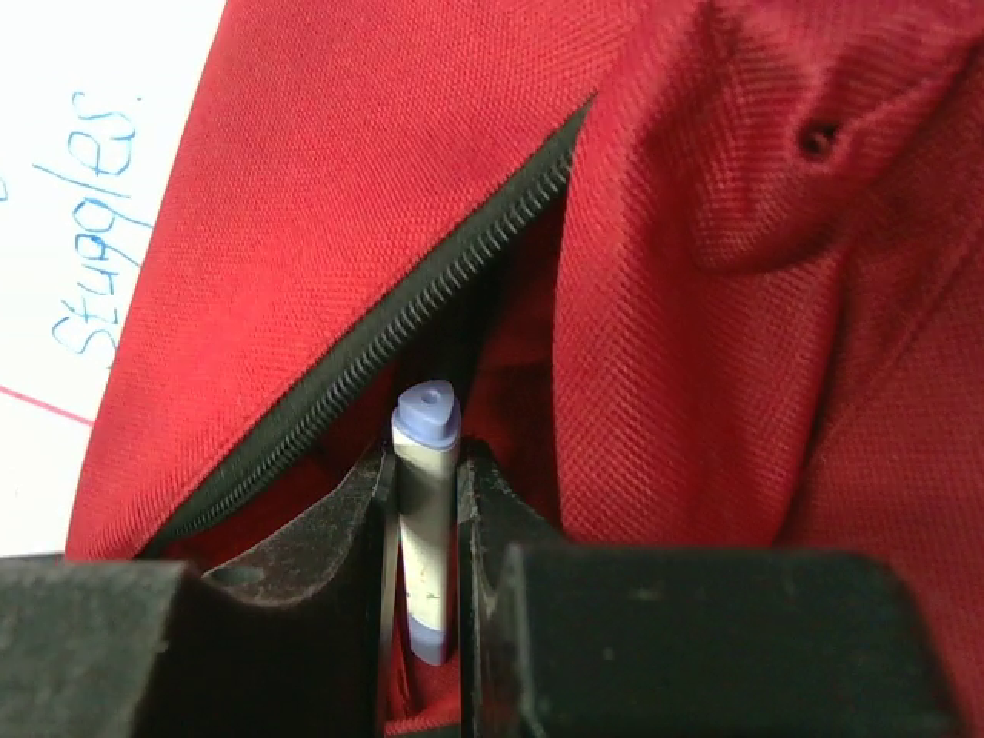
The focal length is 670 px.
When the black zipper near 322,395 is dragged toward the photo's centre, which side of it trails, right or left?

left

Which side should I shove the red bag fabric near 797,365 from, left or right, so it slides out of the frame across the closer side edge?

left

